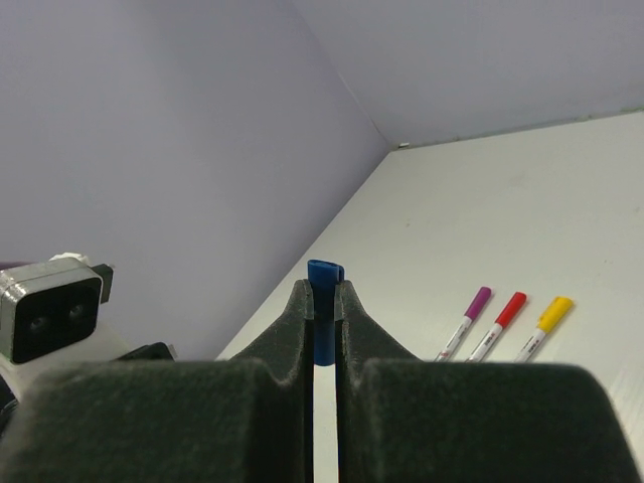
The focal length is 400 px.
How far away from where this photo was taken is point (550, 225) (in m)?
0.455

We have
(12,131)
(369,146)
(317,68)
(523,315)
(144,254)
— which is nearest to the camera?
(523,315)

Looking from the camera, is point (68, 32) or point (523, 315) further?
point (68, 32)

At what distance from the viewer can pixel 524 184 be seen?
535mm

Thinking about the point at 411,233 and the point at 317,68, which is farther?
the point at 317,68

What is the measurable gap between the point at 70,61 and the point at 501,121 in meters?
0.712

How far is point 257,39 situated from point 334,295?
76.3cm

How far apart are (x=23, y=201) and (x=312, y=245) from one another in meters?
0.494

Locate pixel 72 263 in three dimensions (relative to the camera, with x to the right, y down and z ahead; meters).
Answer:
(-0.133, 0.008, 0.203)

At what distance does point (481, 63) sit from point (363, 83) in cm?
27.1

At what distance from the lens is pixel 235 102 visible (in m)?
0.745

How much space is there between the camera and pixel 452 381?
0.033 meters

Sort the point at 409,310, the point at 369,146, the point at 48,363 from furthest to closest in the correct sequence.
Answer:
the point at 369,146, the point at 409,310, the point at 48,363

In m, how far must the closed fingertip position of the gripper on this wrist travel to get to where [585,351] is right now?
0.296

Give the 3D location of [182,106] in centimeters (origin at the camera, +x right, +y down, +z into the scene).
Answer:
(-25.9, -25.0, 69.7)

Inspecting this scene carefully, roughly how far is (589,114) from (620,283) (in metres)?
0.339

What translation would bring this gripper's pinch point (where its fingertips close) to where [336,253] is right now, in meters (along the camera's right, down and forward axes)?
(0.016, -0.004, 0.587)

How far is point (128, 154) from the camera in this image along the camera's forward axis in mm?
661

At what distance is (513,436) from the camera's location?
3.1 centimetres

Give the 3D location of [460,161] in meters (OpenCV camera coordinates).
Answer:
(0.230, -0.149, 0.688)

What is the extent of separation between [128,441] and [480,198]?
601 millimetres

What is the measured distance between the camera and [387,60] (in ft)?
2.452

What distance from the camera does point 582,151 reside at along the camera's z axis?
20.13 inches

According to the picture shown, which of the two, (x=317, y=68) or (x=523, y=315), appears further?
(x=317, y=68)

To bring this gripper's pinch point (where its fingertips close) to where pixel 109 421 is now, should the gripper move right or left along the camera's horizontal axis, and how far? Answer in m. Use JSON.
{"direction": "left", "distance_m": 0.017}

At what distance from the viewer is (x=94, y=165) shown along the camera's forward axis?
636 mm

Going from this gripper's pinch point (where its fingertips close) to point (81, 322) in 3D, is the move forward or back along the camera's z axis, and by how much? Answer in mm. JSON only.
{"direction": "forward", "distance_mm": 53}
